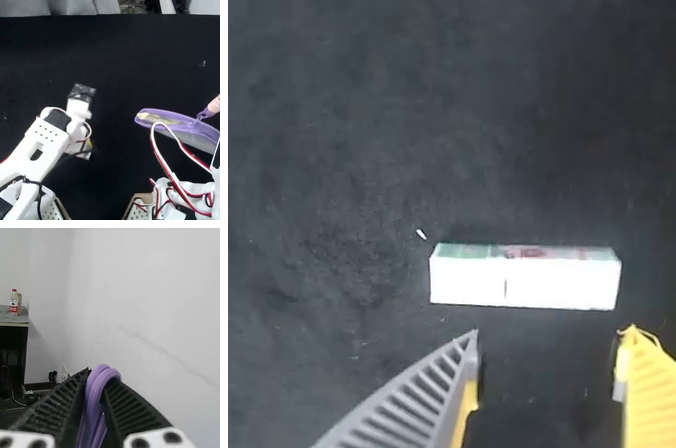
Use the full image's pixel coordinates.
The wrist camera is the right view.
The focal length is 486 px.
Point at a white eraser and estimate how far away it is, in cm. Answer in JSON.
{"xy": [524, 276], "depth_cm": 22.6}
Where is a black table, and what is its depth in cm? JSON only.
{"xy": [308, 130], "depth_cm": 21.3}
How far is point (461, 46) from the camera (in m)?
0.200
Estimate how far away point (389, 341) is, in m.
0.255
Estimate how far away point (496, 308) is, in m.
0.249
